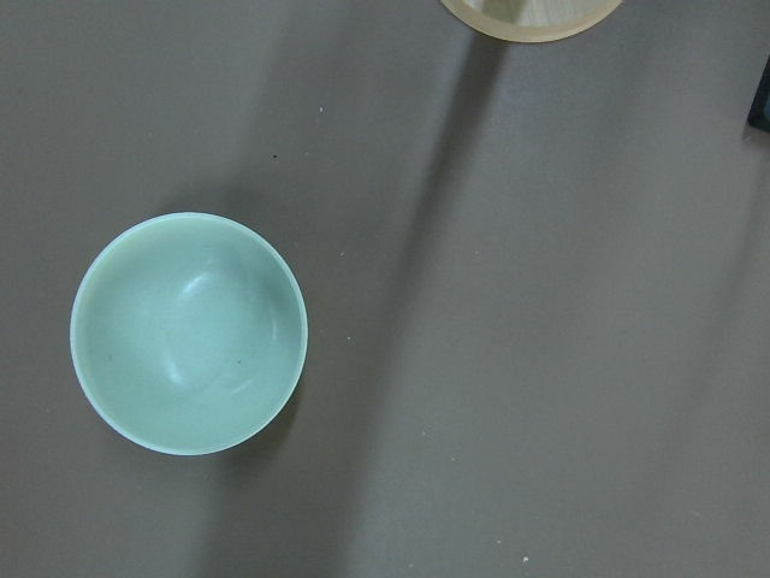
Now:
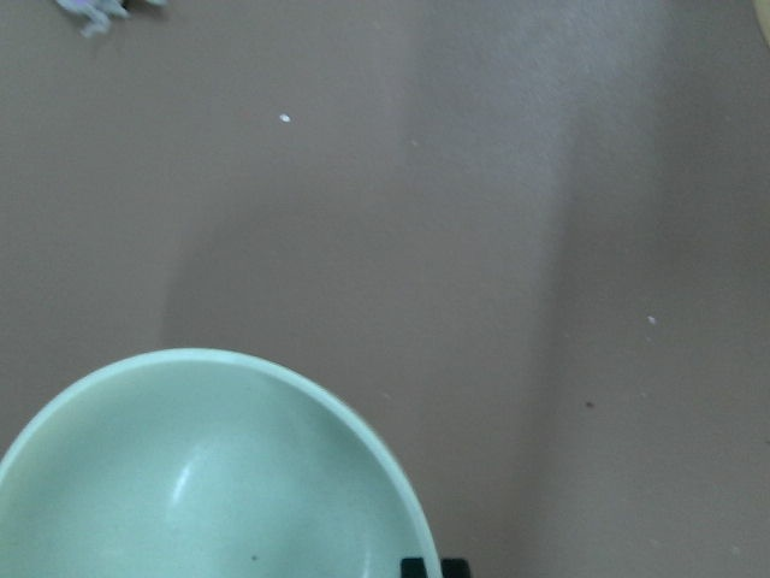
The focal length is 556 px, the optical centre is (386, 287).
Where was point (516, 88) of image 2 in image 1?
out of view
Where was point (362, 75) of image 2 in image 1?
out of view
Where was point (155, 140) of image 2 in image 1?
out of view
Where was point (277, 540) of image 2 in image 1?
out of view
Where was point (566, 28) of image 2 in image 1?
out of view
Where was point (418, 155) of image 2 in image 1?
out of view
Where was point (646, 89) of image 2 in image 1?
out of view
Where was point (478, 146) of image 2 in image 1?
out of view
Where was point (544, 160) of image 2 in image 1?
out of view
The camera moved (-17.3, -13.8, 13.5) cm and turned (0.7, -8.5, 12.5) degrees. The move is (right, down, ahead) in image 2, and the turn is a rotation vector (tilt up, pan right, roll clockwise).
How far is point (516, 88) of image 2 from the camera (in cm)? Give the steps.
In image 1: out of view, so can't triangulate
Estimated depth ≈ 26.2 cm
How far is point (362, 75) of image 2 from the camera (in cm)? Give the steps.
In image 1: out of view, so can't triangulate
Estimated depth ≈ 27.7 cm
